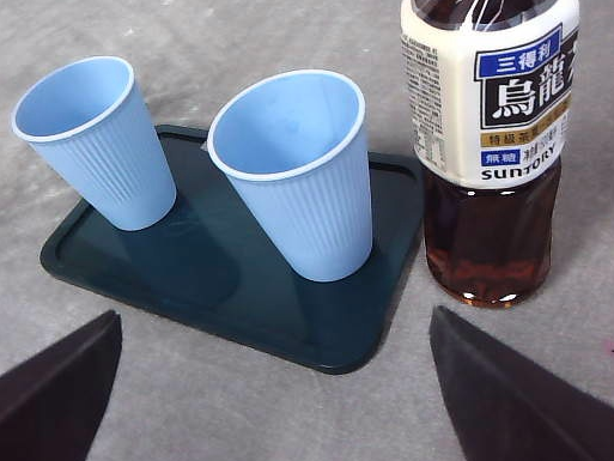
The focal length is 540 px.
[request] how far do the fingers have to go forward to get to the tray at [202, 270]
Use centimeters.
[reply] 21.3cm in the pointing direction.
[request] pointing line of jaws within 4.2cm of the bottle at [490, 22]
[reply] Nope
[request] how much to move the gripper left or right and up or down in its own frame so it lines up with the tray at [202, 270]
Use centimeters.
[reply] It's 4.9cm to the left and 10.3cm down.
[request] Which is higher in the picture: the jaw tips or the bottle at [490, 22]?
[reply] In the picture, the bottle at [490, 22] appears higher than the jaw tips.
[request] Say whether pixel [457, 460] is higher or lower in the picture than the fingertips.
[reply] Pixel [457, 460] is lower in the picture.
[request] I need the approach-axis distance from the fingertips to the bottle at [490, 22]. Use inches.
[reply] I'd say 3.2in.
